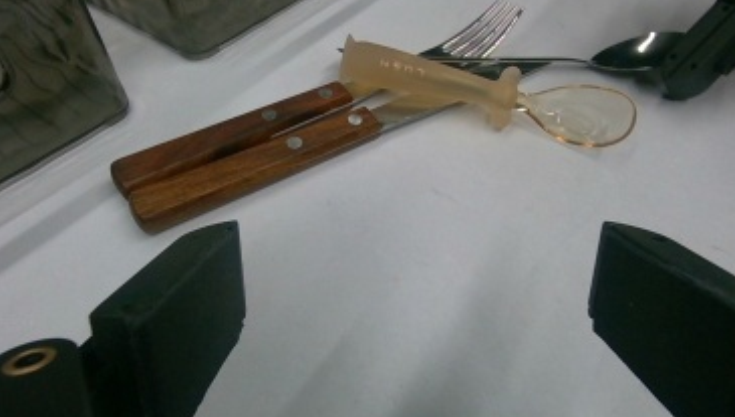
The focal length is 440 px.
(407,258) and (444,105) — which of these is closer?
(407,258)

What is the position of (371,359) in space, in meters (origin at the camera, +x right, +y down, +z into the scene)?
(0.001, 0.046, 0.131)

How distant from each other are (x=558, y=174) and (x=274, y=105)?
0.122 m

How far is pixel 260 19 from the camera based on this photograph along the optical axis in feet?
0.758

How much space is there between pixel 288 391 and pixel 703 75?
0.228 m

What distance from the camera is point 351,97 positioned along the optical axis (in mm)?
192

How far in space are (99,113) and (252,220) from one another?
0.080m

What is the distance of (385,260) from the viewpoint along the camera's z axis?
0.153m

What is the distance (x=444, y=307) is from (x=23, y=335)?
128 millimetres

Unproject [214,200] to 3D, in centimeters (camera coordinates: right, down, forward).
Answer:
(-5.4, -0.3, 15.6)

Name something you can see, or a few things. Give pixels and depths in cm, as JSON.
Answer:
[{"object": "wooden-handled cutlery", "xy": [244, 150], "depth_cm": 17.3}]

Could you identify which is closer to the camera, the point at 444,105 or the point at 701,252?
the point at 701,252

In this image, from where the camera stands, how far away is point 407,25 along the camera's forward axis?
0.804ft

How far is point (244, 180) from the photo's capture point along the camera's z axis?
159 millimetres

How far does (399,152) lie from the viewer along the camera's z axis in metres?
0.184

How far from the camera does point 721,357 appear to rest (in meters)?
0.062

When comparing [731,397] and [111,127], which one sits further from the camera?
[111,127]

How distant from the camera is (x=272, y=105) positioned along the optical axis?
0.599ft
